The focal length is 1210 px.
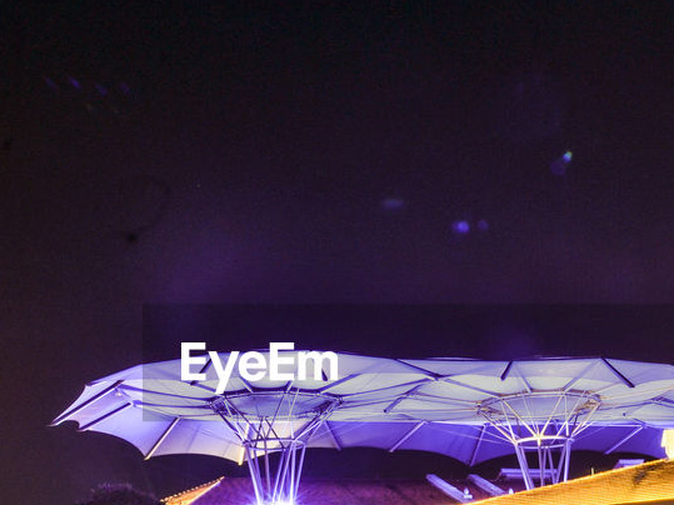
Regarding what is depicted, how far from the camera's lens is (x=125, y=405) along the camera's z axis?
60.6 meters

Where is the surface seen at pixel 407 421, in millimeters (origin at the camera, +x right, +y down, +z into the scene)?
(4259, 10333, 72626)

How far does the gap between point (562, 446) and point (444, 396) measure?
1090 centimetres

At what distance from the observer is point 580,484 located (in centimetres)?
5302

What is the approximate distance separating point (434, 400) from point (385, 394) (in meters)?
3.87

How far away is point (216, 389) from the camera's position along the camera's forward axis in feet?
190

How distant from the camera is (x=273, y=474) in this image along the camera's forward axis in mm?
78150

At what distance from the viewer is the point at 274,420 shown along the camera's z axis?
61.8 m

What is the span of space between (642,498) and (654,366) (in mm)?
12874

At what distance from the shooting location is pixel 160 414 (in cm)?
6263

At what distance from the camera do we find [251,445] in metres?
62.5

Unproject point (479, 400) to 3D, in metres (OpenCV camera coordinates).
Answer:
(7.62, 7.94, 63.74)

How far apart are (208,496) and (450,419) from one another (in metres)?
15.8

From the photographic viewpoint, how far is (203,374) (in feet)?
187

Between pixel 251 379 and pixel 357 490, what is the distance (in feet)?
65.3

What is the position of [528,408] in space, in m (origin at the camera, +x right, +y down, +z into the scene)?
(10.71, 8.74, 66.69)

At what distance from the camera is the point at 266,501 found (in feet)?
207
